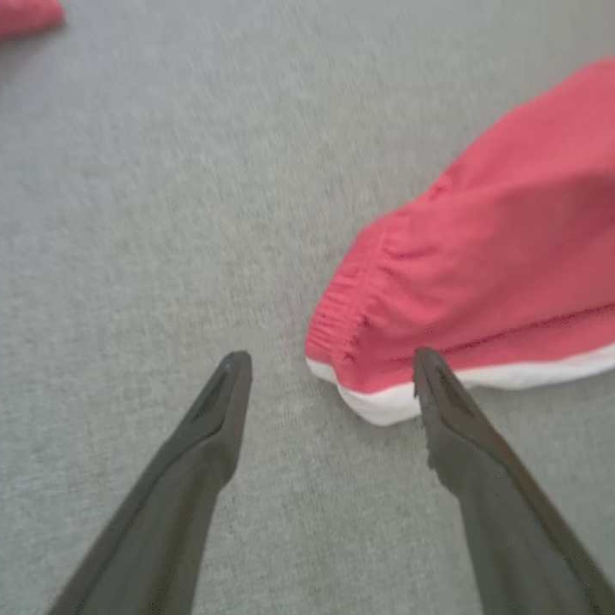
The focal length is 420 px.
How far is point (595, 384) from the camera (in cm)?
17.7
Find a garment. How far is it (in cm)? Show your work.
Position in the image: (594, 239)
Opposite edges: (552, 88), (600, 371)
Apparent span = √((600 − 552)² + (371 − 88)²) = 287 px
Physical span ≈ 11.3 cm
Depth = focal length × physical span / apparent span = 420 × 11.3 / 287 = 16.5 cm
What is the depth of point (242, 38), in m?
0.21
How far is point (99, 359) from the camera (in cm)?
14.8
